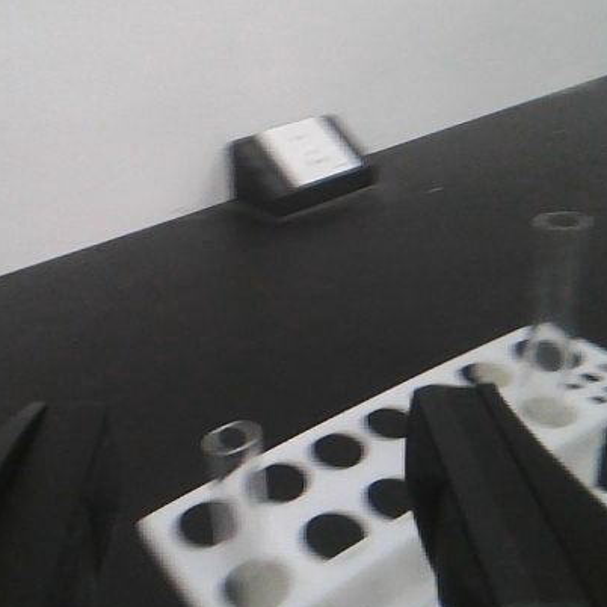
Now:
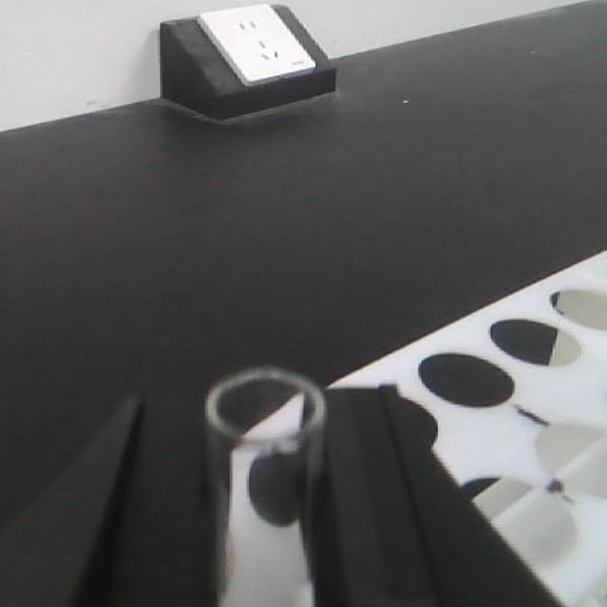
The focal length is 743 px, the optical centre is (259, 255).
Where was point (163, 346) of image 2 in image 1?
[228, 407]
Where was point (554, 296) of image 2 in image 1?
[466, 367]
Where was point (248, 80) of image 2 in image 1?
[298, 185]
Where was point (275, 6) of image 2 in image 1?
[324, 116]
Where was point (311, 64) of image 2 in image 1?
[351, 165]
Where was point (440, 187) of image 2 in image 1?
[454, 268]
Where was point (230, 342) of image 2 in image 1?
[277, 402]
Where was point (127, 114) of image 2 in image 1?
[203, 217]
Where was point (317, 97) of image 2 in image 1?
[357, 191]
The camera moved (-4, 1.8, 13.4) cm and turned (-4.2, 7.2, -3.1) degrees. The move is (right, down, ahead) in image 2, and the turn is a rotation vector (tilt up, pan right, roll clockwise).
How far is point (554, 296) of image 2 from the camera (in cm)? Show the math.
In image 1: (466, 367)
Lens distortion: small
Without the rotation = (466, 367) rotated by (4.2, -7.2, 3.1) degrees = (362, 318)
Parallax in x = 362 - 554 = -192 px
Pixels from centre = 362 - 259 = 103 px
Depth = (focal length * move right - pixels from centre * move ahead) / parallax = (743 * (-4) - 103 * 13.4) / (-192) = (-2972 - 1380.2) / (-192) = -4352.2 / (-192) = 22.7 cm
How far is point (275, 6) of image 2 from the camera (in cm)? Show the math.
In image 1: (324, 116)
Lens distortion: small
Without the rotation = (324, 116) rotated by (4.2, -7.2, 3.1) degrees = (240, 61)
Parallax in y = 61 - 6 = 55 px
Pixels from centre = 61 - 255 = -194 px
Depth = (focal length * move down - pixels from centre * move ahead) / parallax = (743 * 1.8 - (-194) * 13.4) / 55 = (1337.4 - (-2599.6)) / 55 = 3937 / 55 = 71.6 cm
